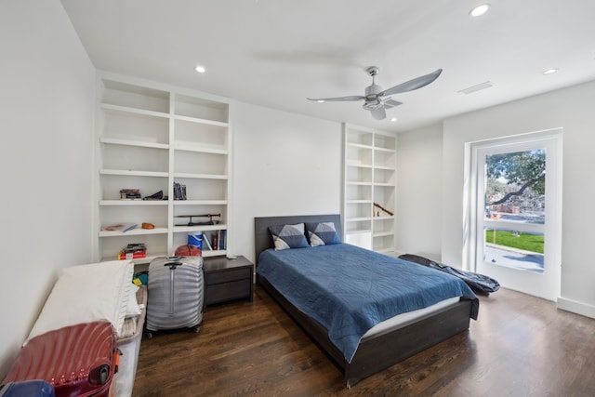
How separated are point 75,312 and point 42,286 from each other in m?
0.33

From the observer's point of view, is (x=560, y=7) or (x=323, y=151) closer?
(x=560, y=7)

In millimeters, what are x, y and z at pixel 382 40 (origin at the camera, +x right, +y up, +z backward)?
(746, 1386, -2098)

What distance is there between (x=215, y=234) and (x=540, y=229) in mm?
4560

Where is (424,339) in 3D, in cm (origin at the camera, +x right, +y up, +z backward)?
(113, -126, -213)

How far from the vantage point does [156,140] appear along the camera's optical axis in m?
3.13

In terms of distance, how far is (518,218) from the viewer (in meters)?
3.58

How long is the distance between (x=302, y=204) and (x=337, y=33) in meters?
2.64

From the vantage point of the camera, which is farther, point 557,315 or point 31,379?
point 557,315

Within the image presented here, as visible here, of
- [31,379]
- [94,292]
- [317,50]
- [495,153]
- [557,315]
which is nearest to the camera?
[31,379]

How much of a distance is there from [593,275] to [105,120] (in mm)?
6004

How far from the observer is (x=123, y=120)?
9.71 feet

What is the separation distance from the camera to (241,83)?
296cm

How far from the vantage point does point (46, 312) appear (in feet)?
4.66

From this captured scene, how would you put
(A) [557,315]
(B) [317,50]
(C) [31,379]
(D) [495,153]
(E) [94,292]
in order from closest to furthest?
(C) [31,379] → (E) [94,292] → (B) [317,50] → (A) [557,315] → (D) [495,153]

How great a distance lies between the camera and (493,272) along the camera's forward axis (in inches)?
152

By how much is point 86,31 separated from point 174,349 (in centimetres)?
287

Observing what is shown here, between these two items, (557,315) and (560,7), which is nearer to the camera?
(560,7)

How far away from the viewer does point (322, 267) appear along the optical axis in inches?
110

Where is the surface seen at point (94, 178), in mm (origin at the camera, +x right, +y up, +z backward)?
(-2221, 213, -2615)

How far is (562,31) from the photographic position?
6.33ft

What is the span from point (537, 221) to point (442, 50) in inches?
114

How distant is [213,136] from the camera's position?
3.50 m
